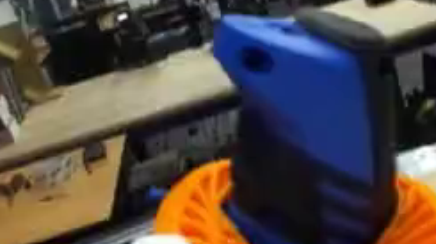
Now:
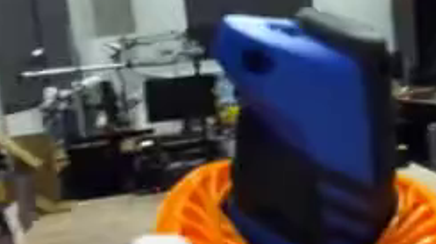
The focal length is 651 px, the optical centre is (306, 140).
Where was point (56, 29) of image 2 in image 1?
out of view
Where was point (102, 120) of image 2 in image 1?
[74, 0]
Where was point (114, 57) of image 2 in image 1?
out of view
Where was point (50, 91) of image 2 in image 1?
out of view
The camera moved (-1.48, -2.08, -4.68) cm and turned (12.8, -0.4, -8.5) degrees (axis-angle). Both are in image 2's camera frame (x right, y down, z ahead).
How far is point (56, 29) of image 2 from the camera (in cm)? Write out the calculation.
Same point in image 1: out of view, so can't triangulate
Depth ≈ 571.6 cm
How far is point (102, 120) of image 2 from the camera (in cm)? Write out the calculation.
Same point in image 1: (74, 0)
Lens distortion: small
Corrected for the turn = (74, 0) rotated by (-12.8, 0.4, 8.5) degrees = (97, 116)
Parallax in x = 97 − 102 = -5 px, too small to triangulate
Depth ≈ 512.8 cm
